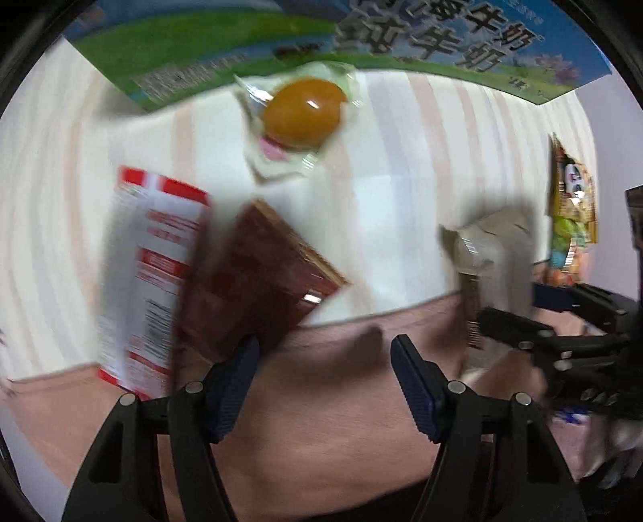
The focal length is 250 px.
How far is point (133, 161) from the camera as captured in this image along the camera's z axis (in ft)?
0.402
